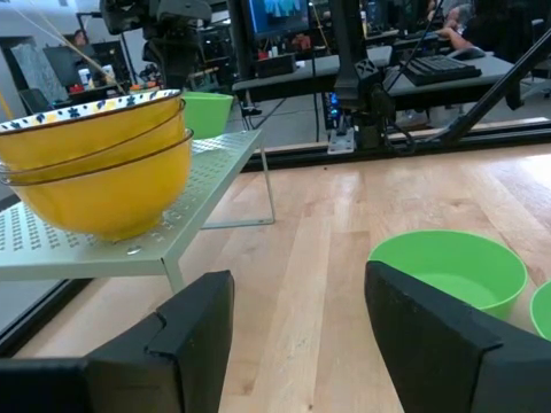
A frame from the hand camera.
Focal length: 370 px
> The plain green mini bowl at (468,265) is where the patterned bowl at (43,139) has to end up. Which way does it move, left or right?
right
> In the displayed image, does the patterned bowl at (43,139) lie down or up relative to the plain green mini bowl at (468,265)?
up
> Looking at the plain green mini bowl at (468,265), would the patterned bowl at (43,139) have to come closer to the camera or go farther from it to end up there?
farther
